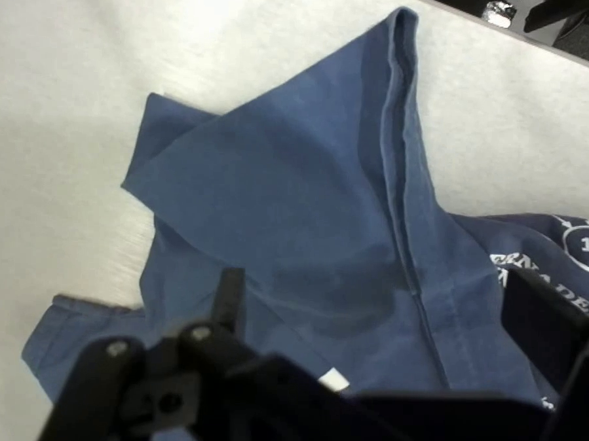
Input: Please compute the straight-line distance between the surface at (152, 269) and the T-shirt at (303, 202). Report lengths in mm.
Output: 105
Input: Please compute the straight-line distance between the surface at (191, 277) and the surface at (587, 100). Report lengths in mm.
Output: 227
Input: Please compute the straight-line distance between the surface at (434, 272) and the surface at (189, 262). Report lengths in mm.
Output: 136
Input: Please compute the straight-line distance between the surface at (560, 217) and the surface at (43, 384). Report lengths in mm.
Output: 335
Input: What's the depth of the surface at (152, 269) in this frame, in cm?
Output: 29
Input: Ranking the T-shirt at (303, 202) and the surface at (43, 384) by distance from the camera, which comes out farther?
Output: surface at (43, 384)
